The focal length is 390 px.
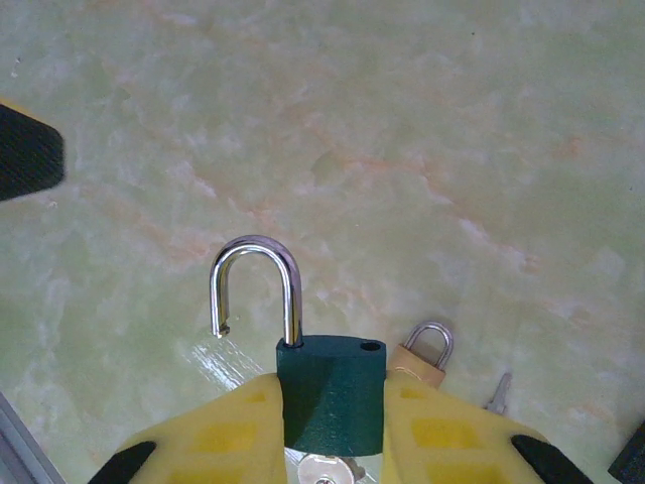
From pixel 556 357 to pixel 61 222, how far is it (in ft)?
0.996

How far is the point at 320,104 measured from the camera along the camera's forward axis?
22.3cm

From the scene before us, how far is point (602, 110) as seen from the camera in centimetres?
18.2

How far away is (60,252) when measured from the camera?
261mm

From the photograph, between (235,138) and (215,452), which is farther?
(235,138)

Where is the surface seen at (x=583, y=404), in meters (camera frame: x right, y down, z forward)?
(0.111, 0.070, 0.167)

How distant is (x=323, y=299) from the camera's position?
20.6 cm

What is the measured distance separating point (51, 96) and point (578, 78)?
34.0 cm

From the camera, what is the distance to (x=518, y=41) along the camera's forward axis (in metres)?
0.198

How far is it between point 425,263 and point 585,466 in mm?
107

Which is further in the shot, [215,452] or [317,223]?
[317,223]

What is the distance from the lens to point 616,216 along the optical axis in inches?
6.85

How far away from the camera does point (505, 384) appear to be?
0.176 metres

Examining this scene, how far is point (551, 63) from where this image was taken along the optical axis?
0.628 ft

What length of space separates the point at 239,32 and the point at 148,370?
215mm

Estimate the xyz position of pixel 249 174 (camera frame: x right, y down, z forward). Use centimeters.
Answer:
(-4.4, -4.0, 22.9)

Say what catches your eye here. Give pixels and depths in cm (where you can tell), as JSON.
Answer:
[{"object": "silver key", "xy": [328, 469]}, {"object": "dark green padlock", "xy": [333, 404], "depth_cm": 8.4}]

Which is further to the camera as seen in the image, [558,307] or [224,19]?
[224,19]
